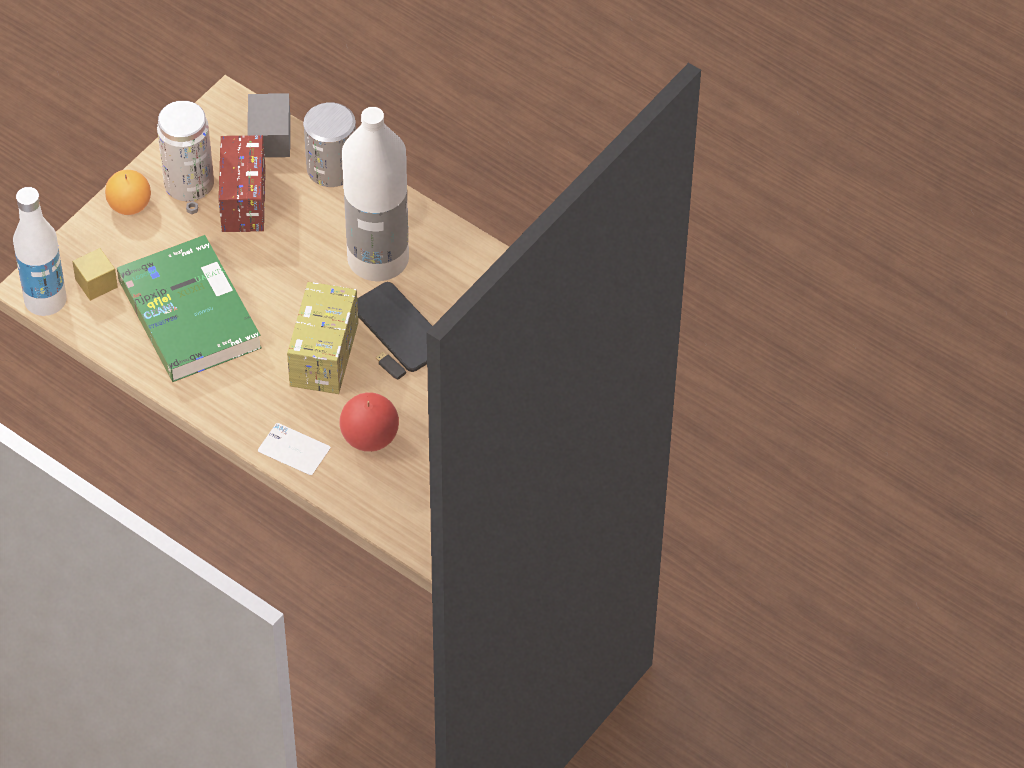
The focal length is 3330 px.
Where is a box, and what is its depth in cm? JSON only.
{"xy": [242, 183], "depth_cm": 473.1}
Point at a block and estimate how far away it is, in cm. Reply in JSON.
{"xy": [270, 122], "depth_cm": 483.0}
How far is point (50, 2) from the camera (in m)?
6.208
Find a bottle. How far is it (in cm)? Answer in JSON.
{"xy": [375, 199], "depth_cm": 457.6}
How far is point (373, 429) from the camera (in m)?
4.500
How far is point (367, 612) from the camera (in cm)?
543.7
